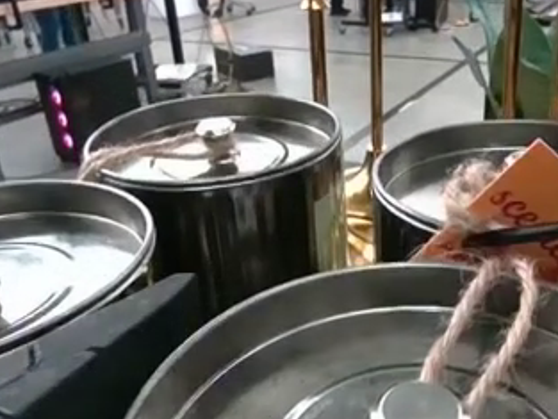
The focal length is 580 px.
**How far is point (459, 145) from point (63, 104) in feet? Digits only.**
10.2

**Which has the larger distance to the camera, point (90, 75) or point (237, 375)?**
point (90, 75)

**Which is closer to the camera if you compare point (91, 127) and point (122, 9)?**
point (91, 127)

**Report the depth value at point (418, 84). (Unit: feet) Digits only.**
12.3

**Does point (63, 104) lie beyond 20 ft of the camera? Yes or no?**
no

**Under 0.8 ft from the camera, point (459, 145)? Yes or no?**
yes

